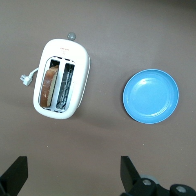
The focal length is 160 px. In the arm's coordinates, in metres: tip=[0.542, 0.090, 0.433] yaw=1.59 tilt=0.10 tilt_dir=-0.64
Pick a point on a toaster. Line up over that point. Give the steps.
Toaster: pixel (62, 78)
Spot straight below the gripper: (89, 96)
Error right in the picture ≈ -0.066 m
Error up in the picture ≈ 0.075 m
Picture right, in the arm's axes = (cos(yaw), sin(yaw)) = (cos(1.59), sin(1.59)) = (-0.019, 1.000)
Picture up, in the arm's axes = (-sin(yaw), cos(yaw)) = (-1.000, -0.019)
Move = error right × picture right + error up × picture up = -0.066 × (-0.019, 1.000) + 0.075 × (-1.000, -0.019) = (-0.074, -0.067) m
New position = tip + move = (0.542, 0.090) + (-0.074, -0.067) = (0.468, 0.023) m
Distance to move = √((-0.074)² + (-0.067)²) = 0.100 m
Lined up before the move (within 0.02 m)? 0.100 ≥ 0.02, so no
